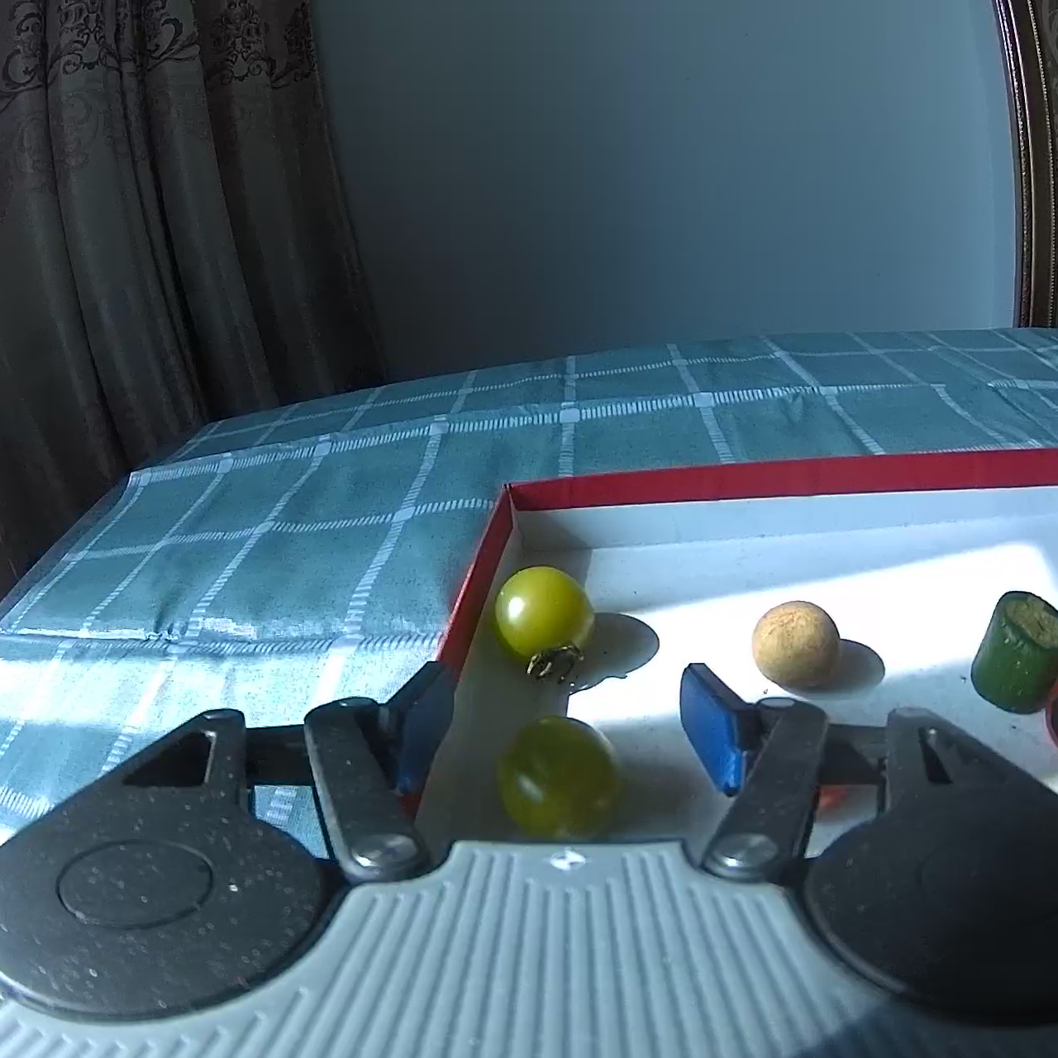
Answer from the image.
- Is the yellow-green tomato at 544,610 thinner than 6 centimetres in width?
= Yes
- Which way in the image, up or down, should the robot move the green tomato at 558,778 to put it at the yellow-green tomato at 544,610?
= up
- Which is it for the yellow-green tomato at 544,610 to reach the green tomato at 558,778: farther from the camera, or closer to it?
= closer
